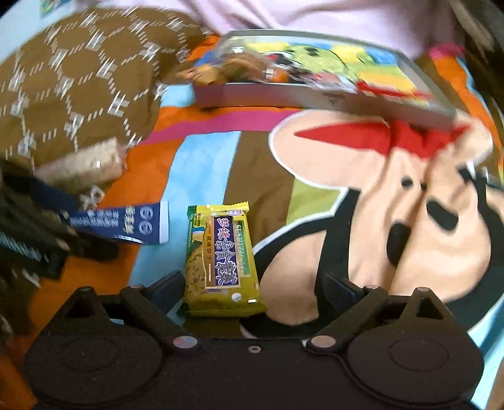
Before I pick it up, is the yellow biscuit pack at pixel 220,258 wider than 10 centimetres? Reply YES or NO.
NO

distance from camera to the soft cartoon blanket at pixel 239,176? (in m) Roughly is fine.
Somewhere near 0.22 metres.

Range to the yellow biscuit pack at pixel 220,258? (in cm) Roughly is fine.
Around 16 centimetres.

